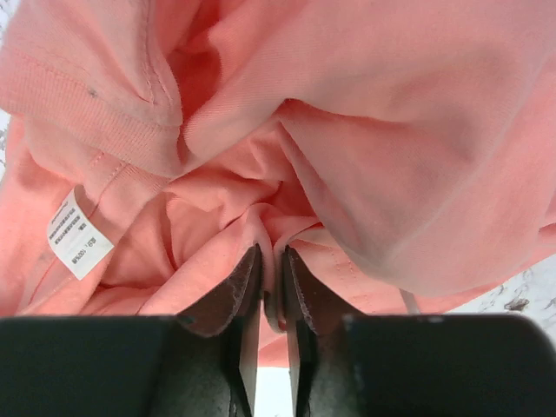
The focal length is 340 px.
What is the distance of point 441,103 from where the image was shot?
0.304ft

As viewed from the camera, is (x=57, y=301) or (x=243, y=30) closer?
(x=243, y=30)

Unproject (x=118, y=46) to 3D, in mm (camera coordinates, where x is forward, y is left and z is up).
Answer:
(88, 41, 43)

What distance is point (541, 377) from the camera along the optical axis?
0.099 feet

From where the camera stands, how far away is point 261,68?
9.9 cm

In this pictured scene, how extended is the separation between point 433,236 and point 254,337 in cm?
6.6

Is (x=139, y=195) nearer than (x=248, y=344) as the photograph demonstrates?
No

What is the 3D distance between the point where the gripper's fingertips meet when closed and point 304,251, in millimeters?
20

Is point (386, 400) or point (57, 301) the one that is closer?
point (386, 400)

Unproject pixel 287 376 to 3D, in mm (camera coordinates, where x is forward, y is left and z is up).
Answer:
(215, -7, -107)

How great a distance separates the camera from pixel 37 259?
0.16 metres

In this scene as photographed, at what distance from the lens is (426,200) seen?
10.0 cm

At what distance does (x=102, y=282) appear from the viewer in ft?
0.62

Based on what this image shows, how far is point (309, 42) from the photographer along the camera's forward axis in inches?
3.58

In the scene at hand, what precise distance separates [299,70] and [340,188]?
0.04m

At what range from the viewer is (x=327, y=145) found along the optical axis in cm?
11.1

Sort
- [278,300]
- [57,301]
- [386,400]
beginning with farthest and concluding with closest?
1. [57,301]
2. [278,300]
3. [386,400]

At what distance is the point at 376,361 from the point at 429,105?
8.4 centimetres

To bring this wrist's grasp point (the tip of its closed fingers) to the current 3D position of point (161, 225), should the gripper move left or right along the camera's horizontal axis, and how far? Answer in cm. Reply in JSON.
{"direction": "left", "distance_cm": 5.8}

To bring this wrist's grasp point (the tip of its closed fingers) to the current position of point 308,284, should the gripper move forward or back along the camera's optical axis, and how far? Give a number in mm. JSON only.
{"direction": "back", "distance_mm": 49}

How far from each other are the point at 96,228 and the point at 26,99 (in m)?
0.06

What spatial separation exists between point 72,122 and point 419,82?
0.10m

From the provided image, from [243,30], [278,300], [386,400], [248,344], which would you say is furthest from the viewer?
[278,300]

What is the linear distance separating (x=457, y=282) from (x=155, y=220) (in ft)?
0.46

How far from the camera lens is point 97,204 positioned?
5.66 inches

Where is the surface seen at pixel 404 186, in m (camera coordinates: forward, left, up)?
(0.102, -0.039, 0.007)

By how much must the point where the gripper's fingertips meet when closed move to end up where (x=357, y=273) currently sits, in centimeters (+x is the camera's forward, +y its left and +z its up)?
(2.4, -4.3, -1.2)
